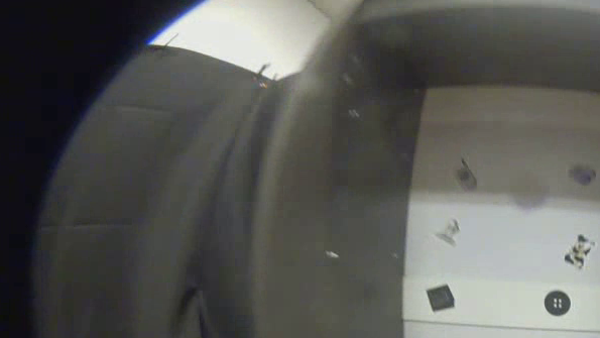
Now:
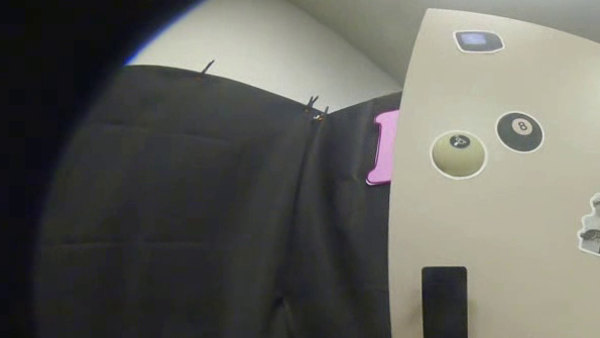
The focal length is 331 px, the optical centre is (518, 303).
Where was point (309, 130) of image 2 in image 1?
[250, 99]
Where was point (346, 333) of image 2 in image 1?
out of view
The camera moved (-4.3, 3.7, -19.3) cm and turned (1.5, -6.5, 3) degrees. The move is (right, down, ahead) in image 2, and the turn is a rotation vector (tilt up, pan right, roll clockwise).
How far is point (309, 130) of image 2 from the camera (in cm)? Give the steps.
In image 1: (250, 99)
Lens distortion: too large to triangulate
Depth ≈ 79.9 cm
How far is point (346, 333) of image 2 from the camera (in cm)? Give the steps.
In image 1: out of view, so can't triangulate
Depth ≈ 78.5 cm
